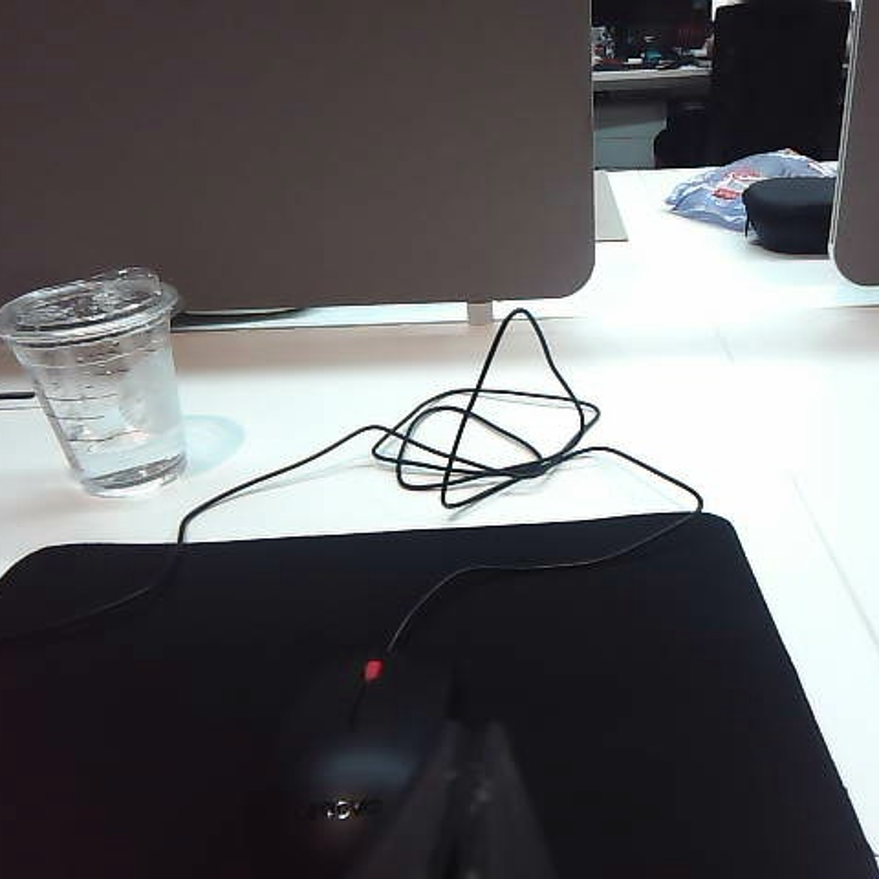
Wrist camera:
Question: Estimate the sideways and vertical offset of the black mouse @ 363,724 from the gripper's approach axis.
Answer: left 57 millimeters, then down 145 millimeters

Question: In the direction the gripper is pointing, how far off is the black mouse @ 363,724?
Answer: roughly 123 millimeters

